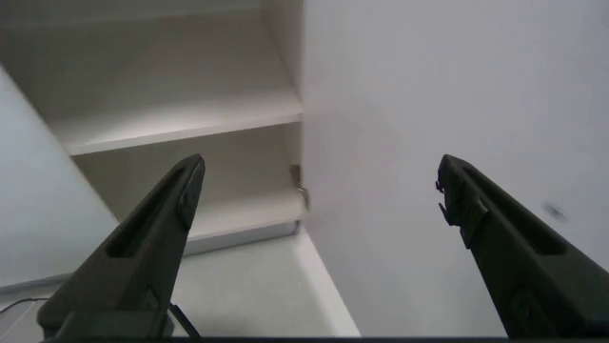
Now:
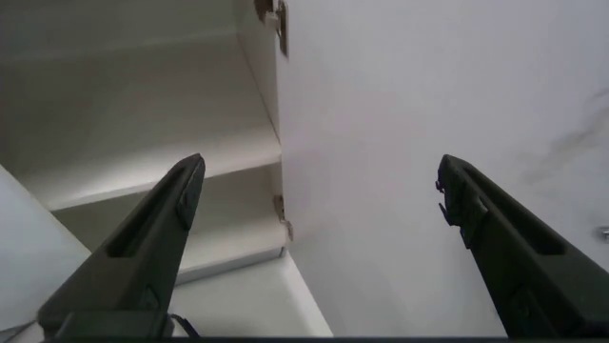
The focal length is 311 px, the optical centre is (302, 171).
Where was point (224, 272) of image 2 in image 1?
[236, 246]
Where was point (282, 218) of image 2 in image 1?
[298, 187]
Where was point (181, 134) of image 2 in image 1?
[202, 91]
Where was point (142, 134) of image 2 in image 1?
[163, 90]
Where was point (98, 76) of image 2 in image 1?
[123, 40]
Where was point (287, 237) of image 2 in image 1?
[304, 208]
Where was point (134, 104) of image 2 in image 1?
[157, 64]
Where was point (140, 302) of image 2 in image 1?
on the gripper
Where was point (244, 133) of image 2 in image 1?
[264, 92]
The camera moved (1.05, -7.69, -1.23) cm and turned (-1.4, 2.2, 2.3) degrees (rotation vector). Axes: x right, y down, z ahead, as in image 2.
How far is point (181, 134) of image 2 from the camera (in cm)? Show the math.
In image 1: (202, 91)
Lens distortion: small
Corrected for the turn = (202, 91) rotated by (1.4, -2.2, -2.3) degrees = (185, 86)
Parallax in y = 86 - 134 = -48 px
Pixels from centre = 86 - 171 = -85 px
Depth = (focal length * move down - pixels from centre * move ahead) / parallax = (311 * (-7.69) - (-85) * (-1.23)) / (-48) = (-2391.59 - 104.55) / (-48) = -2496.14 / (-48) = 52.0 cm
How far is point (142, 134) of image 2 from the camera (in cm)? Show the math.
In image 1: (163, 90)
Lens distortion: small
Corrected for the turn = (163, 90) rotated by (1.4, -2.2, -2.3) degrees = (144, 86)
Parallax in y = 86 - 134 = -48 px
Pixels from centre = 86 - 171 = -85 px
Depth = (focal length * move down - pixels from centre * move ahead) / parallax = (311 * (-7.69) - (-85) * (-1.23)) / (-48) = (-2391.59 - 104.55) / (-48) = -2496.14 / (-48) = 52.0 cm
